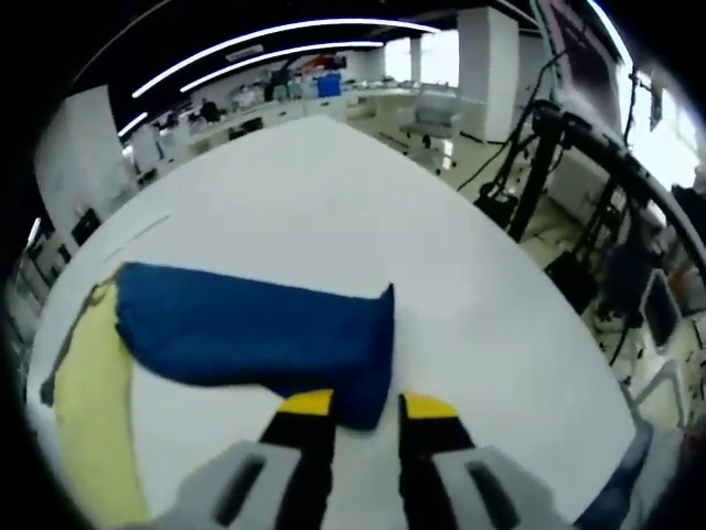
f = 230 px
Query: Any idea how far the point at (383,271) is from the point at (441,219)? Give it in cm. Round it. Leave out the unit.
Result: 9
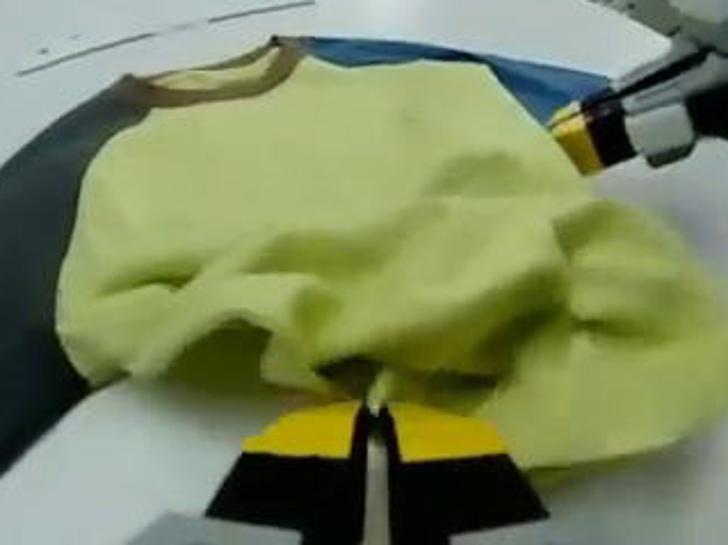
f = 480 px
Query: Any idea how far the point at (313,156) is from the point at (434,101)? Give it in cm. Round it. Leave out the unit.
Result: 8
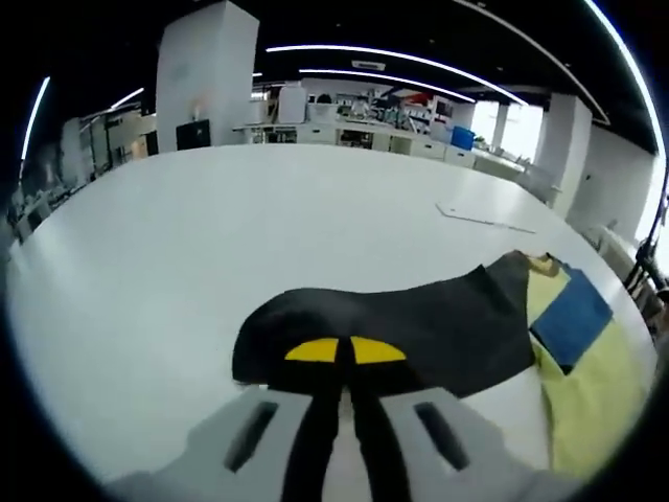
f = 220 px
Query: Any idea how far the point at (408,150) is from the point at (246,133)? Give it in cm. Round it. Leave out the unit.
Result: 188
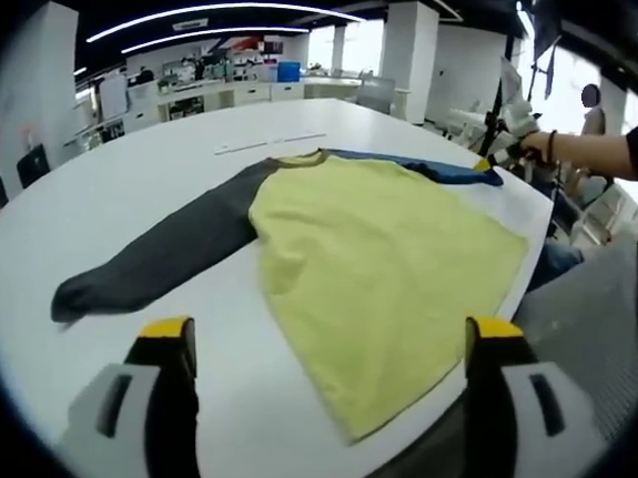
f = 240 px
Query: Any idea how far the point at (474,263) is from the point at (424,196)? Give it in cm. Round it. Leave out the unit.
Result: 15
